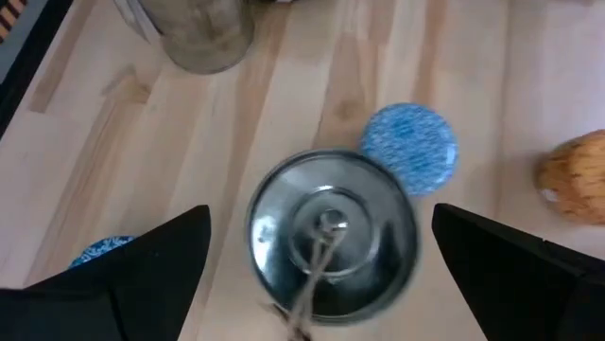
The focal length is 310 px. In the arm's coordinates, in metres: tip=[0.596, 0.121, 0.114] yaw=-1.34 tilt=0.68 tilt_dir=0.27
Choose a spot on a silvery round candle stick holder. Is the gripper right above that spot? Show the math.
Silvery round candle stick holder: at (333, 248)
Where the gripper would land: (327, 230)
Offset right in the picture ≈ 0.002 m
Offset up in the picture ≈ -0.008 m
Picture right, in the arm's axes = (cos(yaw), sin(yaw)) = (cos(-1.34), sin(-1.34)) = (0.229, -0.973)
Picture up, in the arm's axes = (-sin(yaw), cos(yaw)) = (0.973, 0.229)
Move = offset right * picture right + offset up * picture up = 0.002 * (0.229, -0.973) + (-0.008) * (0.973, 0.229) = (-0.007, -0.004) m
Goal = tip + move = (0.596, 0.121) + (-0.007, -0.004) = (0.589, 0.117) m
Distance to move = sqrt((-0.007)^2 + (-0.004)^2) = 0.008 m
Lined up (within 0.02 m)? 0.008 < 0.02, so yes
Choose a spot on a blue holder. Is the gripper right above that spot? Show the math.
Blue holder: at (407, 142)
Where the gripper would land: (327, 230)
Offset right in the picture ≈ 0.053 m
Offset up in the picture ≈ 0.058 m
Picture right, in the arm's axes = (cos(yaw), sin(yaw)) = (cos(-1.34), sin(-1.34)) = (0.229, -0.973)
Picture up, in the arm's axes = (-sin(yaw), cos(yaw)) = (0.973, 0.229)
Move = offset right * picture right + offset up * picture up = 0.053 * (0.229, -0.973) + 0.058 * (0.973, 0.229) = (0.069, -0.038) m
Goal = tip + move = (0.596, 0.121) + (0.069, -0.038) = (0.665, 0.083) m
Distance to move = sqrt(0.069^2 + (-0.038)^2) = 0.079 m
Lined up (within 0.02 m)? 0.079 >= 0.02, so no
